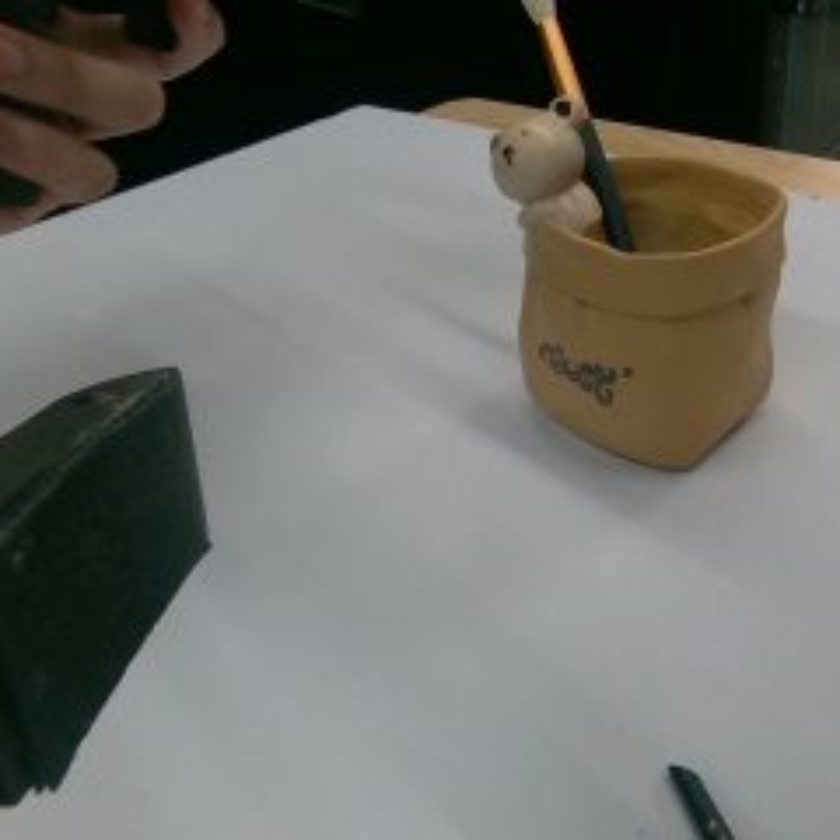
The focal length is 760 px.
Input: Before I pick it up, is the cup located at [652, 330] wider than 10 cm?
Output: no
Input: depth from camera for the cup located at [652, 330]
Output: Approximately 21.1 cm.
